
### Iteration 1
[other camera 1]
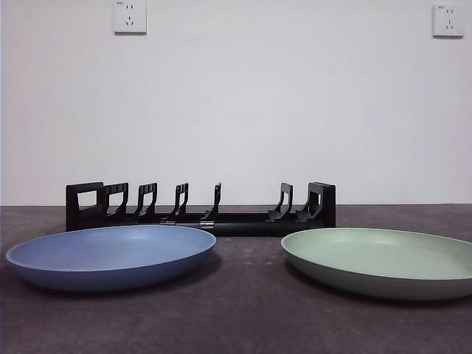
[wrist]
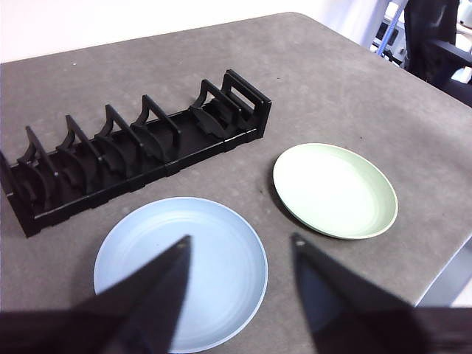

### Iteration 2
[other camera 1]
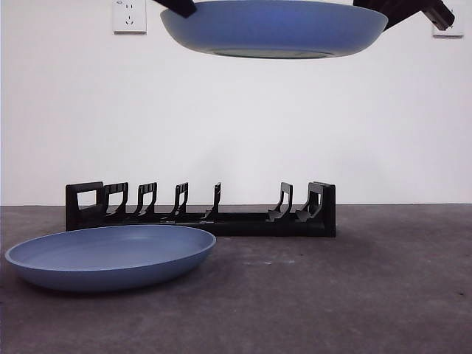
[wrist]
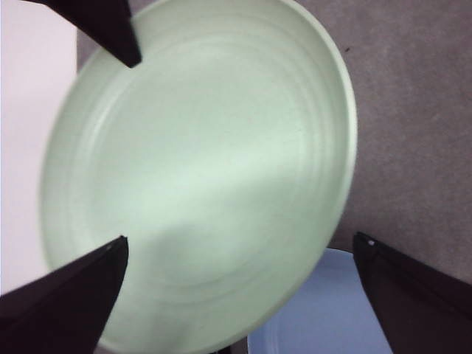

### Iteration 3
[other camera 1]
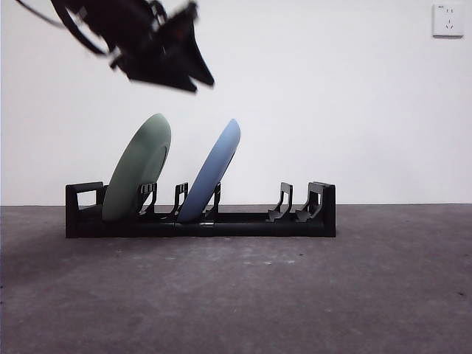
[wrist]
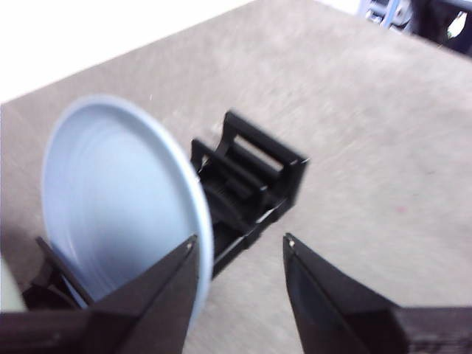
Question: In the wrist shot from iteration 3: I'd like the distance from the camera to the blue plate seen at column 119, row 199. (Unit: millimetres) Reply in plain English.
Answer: The estimated depth of the blue plate seen at column 119, row 199 from the camera is 281 mm.

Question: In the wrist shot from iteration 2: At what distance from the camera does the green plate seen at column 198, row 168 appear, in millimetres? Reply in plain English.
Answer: The distance from the camera to the green plate seen at column 198, row 168 is 191 mm.

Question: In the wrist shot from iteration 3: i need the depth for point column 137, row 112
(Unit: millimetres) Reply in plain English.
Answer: Looking through the camera, point column 137, row 112 is about 234 mm away.

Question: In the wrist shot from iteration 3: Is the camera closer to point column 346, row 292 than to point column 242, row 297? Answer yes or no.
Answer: Yes

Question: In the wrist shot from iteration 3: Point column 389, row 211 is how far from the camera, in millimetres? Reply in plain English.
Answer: Looking through the camera, point column 389, row 211 is about 413 mm away.

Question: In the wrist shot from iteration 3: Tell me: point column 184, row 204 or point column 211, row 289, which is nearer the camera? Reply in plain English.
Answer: Comparing how far point column 184, row 204 and point column 211, row 289 are from the camera, the nearer is point column 184, row 204.

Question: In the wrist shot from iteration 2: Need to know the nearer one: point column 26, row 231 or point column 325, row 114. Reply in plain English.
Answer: Checking point column 26, row 231 against point column 325, row 114, the one with less depth is point column 325, row 114.

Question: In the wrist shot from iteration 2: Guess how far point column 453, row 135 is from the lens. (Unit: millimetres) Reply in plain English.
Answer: The picture puts point column 453, row 135 at a depth of 297 mm.

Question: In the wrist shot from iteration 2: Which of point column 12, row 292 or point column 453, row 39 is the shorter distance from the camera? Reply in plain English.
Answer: Looking at point column 12, row 292 and point column 453, row 39, the camera sits closer to point column 12, row 292.

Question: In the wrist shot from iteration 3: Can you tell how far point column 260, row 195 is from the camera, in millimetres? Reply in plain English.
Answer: From where the picture was taken, point column 260, row 195 is about 336 mm away.

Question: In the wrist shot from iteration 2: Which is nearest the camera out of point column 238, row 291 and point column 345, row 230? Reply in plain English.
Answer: Comparing how far point column 238, row 291 and point column 345, row 230 are from the camera, the nearer is point column 238, row 291.

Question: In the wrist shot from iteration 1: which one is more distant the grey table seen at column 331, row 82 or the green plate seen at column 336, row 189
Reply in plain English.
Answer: Out of the grey table seen at column 331, row 82 and the green plate seen at column 336, row 189, the one further from the camera is the grey table.

